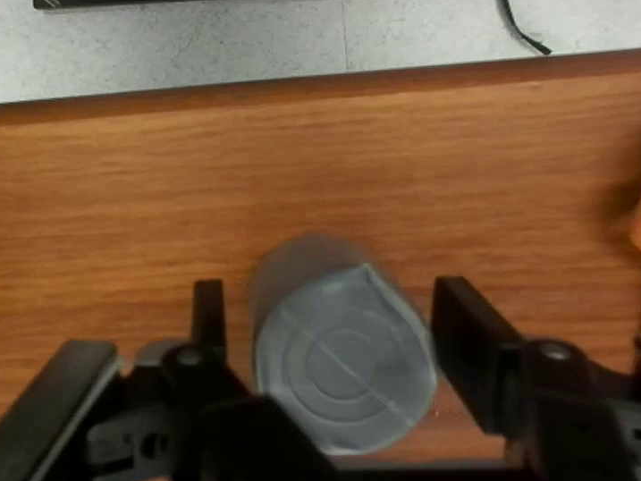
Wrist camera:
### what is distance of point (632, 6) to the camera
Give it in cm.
105.2 centimeters

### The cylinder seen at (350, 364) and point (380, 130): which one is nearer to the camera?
the cylinder seen at (350, 364)

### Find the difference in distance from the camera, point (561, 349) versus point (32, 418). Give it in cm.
3.6 centimeters

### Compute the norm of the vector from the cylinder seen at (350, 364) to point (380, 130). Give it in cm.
8.3 centimeters

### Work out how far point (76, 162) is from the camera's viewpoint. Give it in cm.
20.5 centimeters

